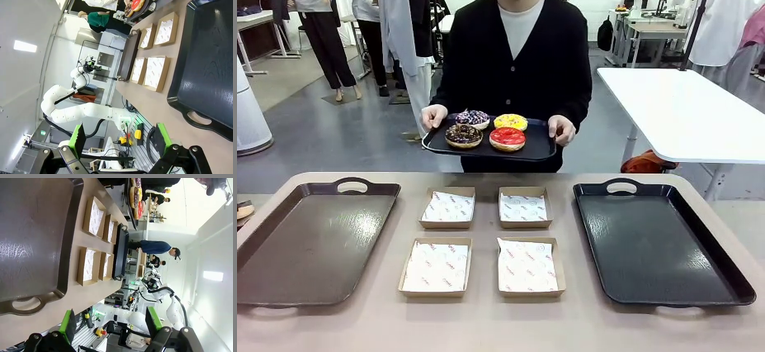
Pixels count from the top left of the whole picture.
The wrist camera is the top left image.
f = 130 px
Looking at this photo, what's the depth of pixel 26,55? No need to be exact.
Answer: Somewhere near 2.42 metres.
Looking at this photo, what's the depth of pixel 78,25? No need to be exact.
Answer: Somewhere near 3.92 metres.
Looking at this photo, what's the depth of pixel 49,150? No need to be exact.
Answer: Somewhere near 0.08 metres.
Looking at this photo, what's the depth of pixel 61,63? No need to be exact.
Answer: Somewhere near 4.02 metres.
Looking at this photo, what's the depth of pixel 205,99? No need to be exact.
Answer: Somewhere near 0.28 metres.
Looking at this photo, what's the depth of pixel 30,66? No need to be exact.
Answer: Somewhere near 2.78 metres.
